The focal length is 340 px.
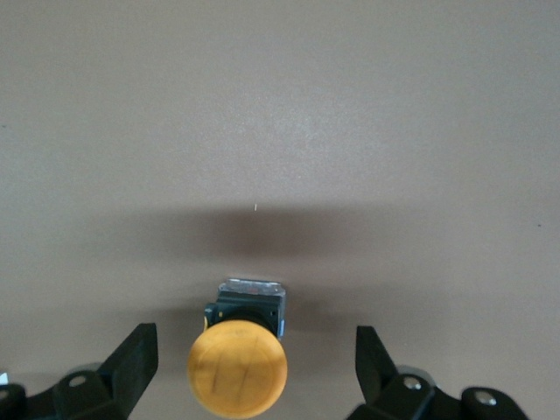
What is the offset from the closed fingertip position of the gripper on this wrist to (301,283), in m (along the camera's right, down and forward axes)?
(0.022, -0.016, 0.042)

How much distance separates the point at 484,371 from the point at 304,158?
17.5cm

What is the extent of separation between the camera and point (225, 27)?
193 millimetres

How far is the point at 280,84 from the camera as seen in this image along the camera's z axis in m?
0.20

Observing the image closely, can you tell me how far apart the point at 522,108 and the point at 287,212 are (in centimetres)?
15.3

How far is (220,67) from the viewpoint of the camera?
195 mm

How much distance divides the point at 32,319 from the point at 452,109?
283 millimetres

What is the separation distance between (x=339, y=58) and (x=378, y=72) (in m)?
0.02

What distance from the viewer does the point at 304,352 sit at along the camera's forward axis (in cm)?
20.9

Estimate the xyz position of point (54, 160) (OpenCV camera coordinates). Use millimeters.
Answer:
(-134, -30, 198)

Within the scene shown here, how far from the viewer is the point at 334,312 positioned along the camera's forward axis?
207 millimetres

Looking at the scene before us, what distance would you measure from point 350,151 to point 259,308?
103 millimetres

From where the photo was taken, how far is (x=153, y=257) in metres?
0.20

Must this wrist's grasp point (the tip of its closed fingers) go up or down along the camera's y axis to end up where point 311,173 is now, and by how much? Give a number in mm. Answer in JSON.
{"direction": "up", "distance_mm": 82}

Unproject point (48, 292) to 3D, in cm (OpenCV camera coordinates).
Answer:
(-14.2, 4.9, 20.4)

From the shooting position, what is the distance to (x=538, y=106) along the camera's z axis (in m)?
0.20

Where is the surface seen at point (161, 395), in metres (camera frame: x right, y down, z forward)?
(-0.076, 0.115, 0.210)

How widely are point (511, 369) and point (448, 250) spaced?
8.8 cm

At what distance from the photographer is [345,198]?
0.20 meters

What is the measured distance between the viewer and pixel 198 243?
20.3cm

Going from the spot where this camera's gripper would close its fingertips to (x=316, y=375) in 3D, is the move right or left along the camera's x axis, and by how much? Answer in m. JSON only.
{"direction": "right", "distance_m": 0.032}

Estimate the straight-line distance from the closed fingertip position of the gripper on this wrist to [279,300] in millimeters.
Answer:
22
